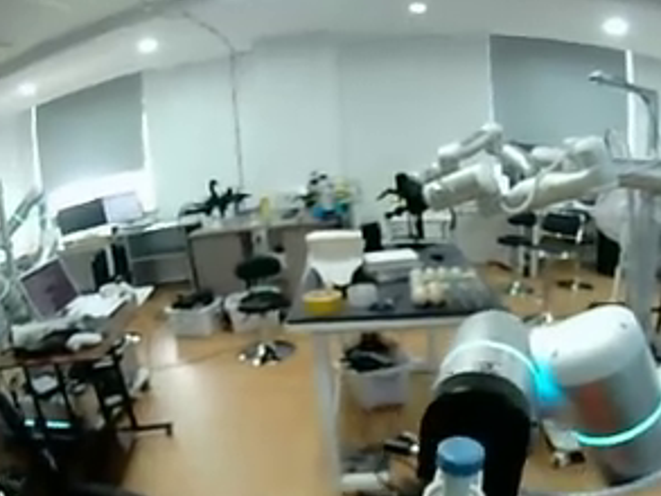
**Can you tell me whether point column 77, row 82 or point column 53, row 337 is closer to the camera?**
point column 53, row 337

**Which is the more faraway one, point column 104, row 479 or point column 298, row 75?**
point column 298, row 75

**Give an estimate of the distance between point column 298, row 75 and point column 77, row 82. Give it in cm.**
about 240cm

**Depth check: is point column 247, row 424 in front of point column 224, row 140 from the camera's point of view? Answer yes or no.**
yes

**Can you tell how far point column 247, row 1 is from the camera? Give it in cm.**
about 325cm

